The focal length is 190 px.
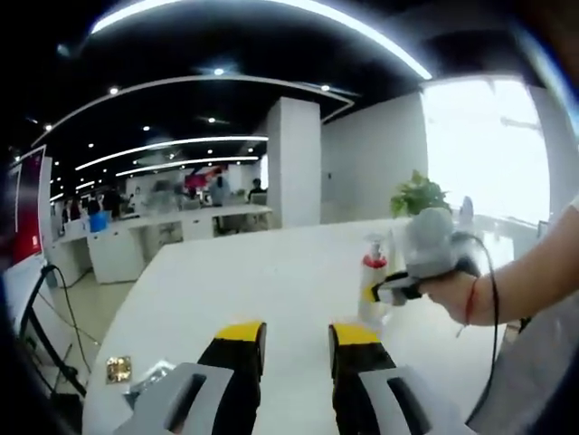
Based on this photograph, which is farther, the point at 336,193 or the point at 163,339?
the point at 336,193

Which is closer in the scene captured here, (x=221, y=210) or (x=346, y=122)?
(x=221, y=210)

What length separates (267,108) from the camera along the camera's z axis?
3.098 meters

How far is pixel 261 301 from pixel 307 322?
130mm

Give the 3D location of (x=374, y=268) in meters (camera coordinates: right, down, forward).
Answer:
(0.127, 0.053, 0.303)

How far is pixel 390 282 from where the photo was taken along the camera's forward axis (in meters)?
0.258

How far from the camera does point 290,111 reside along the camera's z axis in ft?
8.269

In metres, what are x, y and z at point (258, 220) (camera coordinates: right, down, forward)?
(-0.717, -0.286, 3.336)

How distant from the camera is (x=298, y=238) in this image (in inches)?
38.02

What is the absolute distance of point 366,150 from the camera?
8.977 ft

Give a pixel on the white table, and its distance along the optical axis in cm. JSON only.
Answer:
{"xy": [253, 281], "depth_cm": 52.2}

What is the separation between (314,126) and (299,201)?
1277mm

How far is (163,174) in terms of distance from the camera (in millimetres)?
4043

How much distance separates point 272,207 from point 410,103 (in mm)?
2710

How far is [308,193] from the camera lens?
2.968m

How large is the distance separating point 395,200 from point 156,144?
204.16 inches

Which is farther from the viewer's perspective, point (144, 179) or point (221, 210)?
point (144, 179)

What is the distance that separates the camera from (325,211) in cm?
396.1

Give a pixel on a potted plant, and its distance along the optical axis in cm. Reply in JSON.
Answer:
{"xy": [417, 192], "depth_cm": 91.8}
